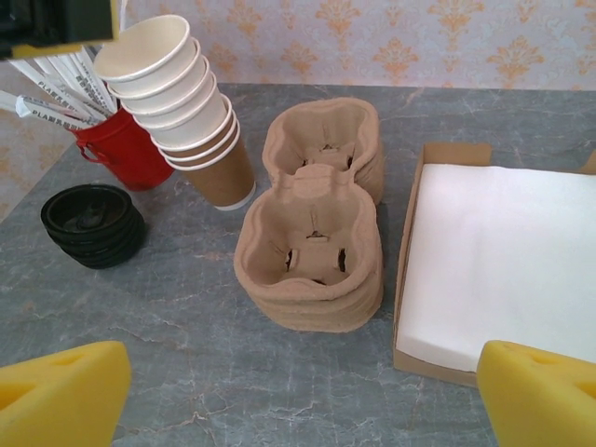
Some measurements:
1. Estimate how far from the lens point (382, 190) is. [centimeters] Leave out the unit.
35.2
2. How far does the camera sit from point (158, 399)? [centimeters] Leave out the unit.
33.4
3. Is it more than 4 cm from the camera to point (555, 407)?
Yep
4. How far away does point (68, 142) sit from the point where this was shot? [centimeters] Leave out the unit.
69.7
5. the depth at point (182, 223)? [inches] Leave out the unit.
17.9
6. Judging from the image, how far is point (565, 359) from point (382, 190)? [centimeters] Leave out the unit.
28.0
